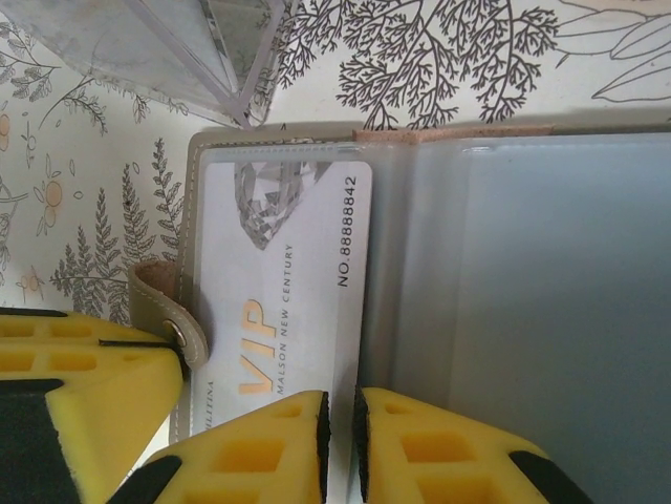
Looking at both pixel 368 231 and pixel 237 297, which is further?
pixel 237 297

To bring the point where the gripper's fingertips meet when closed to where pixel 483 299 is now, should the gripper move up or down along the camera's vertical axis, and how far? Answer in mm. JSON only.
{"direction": "up", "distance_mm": 26}

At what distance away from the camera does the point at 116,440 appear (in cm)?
10.0

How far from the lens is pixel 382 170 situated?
0.296 ft

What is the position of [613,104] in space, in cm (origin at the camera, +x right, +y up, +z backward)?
(5.1, 2.7, -7.5)

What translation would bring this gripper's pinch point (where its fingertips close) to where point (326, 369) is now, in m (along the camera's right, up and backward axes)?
(-0.004, 0.008, -0.004)

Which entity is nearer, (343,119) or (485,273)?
(485,273)

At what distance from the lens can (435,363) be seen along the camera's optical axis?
0.09m

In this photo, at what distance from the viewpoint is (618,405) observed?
0.232 feet

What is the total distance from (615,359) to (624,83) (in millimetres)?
50

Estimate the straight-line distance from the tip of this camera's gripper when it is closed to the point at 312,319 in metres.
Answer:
0.02

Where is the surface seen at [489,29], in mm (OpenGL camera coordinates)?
(32, 47, -85)

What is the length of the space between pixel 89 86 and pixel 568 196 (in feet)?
0.57

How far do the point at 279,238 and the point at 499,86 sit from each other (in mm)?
61

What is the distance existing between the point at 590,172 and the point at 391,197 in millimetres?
38

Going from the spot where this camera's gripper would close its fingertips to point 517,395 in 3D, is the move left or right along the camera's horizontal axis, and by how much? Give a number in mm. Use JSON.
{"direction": "right", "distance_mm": 33}

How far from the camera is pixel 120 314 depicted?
0.497 feet

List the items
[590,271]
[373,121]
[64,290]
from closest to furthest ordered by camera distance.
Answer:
1. [590,271]
2. [373,121]
3. [64,290]

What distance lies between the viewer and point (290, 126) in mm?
111

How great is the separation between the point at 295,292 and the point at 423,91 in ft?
0.18

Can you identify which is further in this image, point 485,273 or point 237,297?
point 237,297

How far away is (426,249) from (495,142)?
25mm

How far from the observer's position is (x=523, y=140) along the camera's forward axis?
78mm

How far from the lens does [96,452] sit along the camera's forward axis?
0.09 metres

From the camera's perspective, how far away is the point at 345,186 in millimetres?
93

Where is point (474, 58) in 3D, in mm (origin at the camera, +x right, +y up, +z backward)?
(29, 41, -87)

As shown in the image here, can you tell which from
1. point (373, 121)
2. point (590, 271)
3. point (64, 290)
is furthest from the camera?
point (64, 290)
